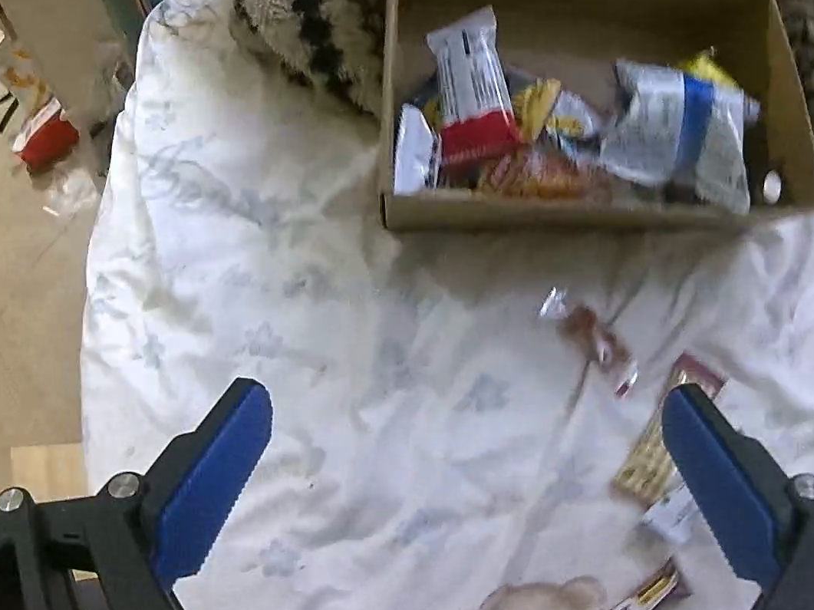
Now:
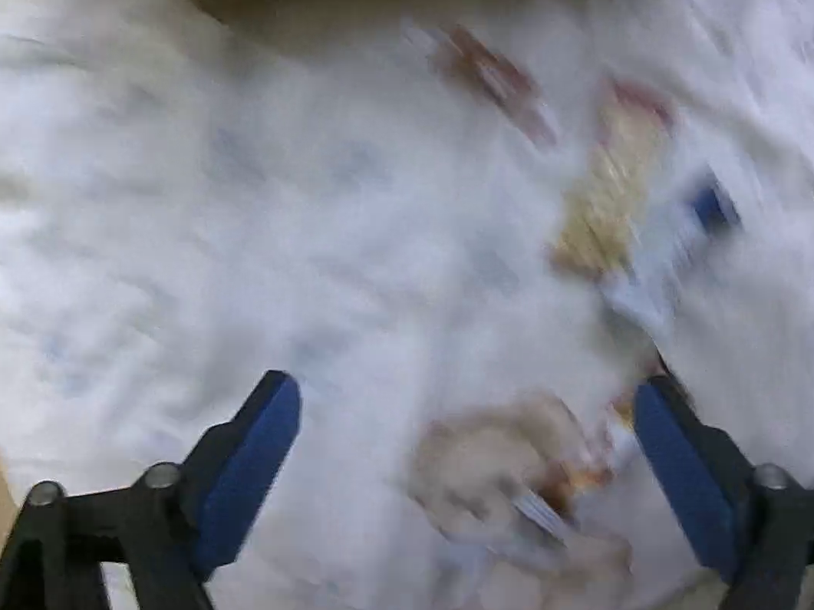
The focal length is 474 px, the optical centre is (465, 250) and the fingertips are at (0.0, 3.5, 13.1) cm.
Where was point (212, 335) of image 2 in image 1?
[353, 490]
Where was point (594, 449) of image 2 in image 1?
out of view
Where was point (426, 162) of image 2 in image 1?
[540, 401]
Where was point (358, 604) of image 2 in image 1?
out of view
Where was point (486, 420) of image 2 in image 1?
[542, 588]
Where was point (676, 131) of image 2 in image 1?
[722, 396]
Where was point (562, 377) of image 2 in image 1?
[604, 569]
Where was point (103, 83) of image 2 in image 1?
[282, 253]
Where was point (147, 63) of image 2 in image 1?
[328, 254]
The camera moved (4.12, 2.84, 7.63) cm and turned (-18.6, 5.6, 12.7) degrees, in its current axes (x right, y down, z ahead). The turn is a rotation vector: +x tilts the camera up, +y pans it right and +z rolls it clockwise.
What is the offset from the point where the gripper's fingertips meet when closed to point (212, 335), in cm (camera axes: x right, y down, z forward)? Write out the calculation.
In image 1: (353, 490)
Lens distortion: too large to triangulate
Estimated depth ~ 16.8 cm
Right of the camera ~ -10.1 cm
Down from the camera ~ 3.4 cm
From the fingertips = (right, down, depth) - fingertips = (-10.1, 3.4, 16.8) - (0.0, 3.5, 13.1) = (-10.1, -0.1, 3.7) cm
Between the fingers? no
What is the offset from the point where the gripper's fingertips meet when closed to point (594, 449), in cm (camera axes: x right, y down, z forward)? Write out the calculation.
In image 1: out of view, so can't triangulate
Estimated depth ~ 17.9 cm
Right of the camera ~ 5.4 cm
Down from the camera ~ 8.3 cm
From the fingertips = (right, down, depth) - fingertips = (5.4, 8.3, 17.9) - (0.0, 3.5, 13.1) = (5.4, 4.8, 4.8) cm
Between the fingers? no
